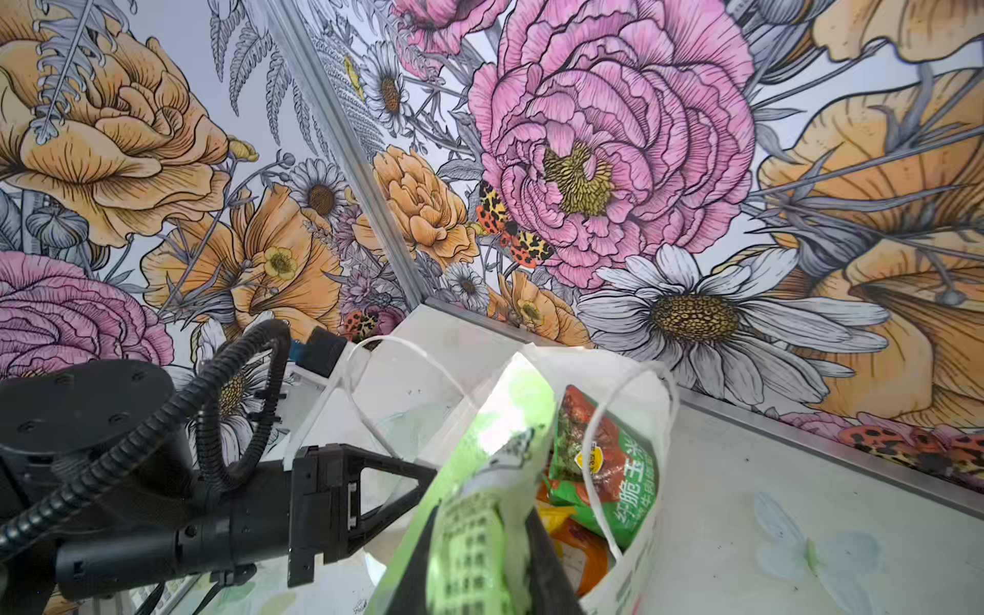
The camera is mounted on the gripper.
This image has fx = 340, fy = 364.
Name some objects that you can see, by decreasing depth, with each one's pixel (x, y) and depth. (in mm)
- red and green snack bag: [623, 469], 290 mm
- orange snack bag: [582, 553], 282 mm

